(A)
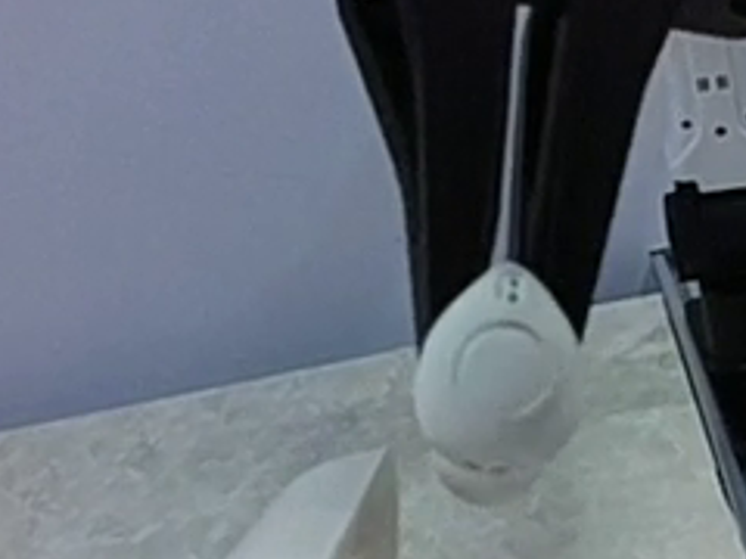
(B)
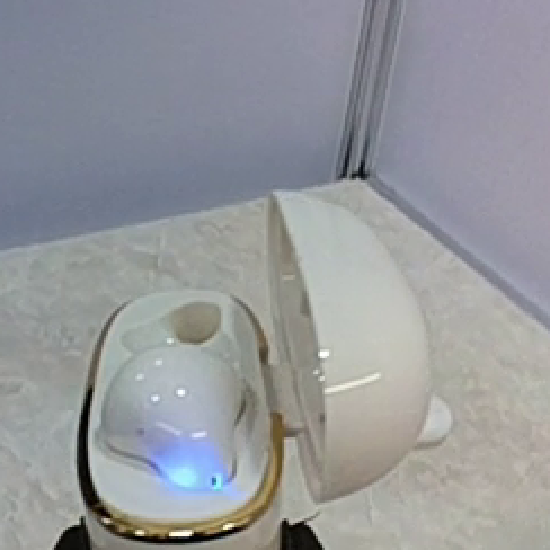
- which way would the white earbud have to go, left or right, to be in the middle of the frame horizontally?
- Right.
